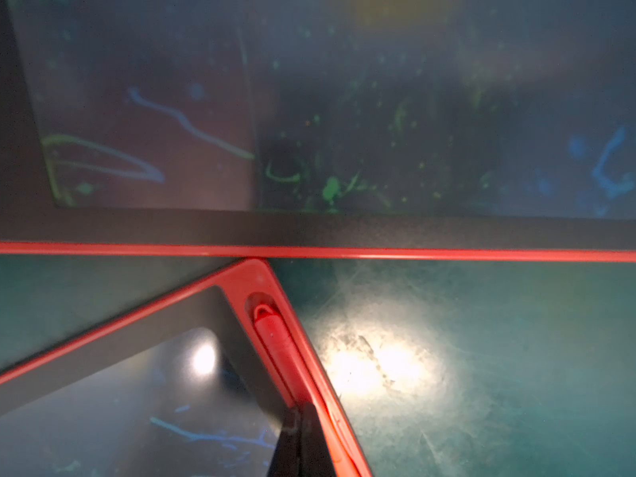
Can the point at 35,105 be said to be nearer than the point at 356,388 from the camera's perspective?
Yes

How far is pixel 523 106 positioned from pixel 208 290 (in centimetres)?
9.5

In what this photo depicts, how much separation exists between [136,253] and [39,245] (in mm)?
25

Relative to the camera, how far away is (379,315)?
86mm

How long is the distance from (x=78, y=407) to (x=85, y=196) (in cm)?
6.8

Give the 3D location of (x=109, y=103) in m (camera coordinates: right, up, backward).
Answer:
(-0.049, 0.030, -0.062)

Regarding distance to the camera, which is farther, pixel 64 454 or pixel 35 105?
pixel 64 454

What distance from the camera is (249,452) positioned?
3.64 inches

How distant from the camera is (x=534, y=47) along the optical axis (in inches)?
2.76

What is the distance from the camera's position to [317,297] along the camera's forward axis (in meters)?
0.082

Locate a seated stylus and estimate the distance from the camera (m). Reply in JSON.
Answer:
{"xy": [276, 342], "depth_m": 0.081}

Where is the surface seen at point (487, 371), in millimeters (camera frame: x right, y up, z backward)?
(60, -45, -96)

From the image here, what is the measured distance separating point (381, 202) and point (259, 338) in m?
0.052

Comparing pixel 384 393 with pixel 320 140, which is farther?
pixel 384 393

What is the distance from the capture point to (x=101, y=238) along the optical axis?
0.069m

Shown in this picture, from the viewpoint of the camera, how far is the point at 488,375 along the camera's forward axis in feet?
0.317

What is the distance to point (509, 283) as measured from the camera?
0.088 meters

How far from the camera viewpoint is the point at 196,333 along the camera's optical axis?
0.079 meters
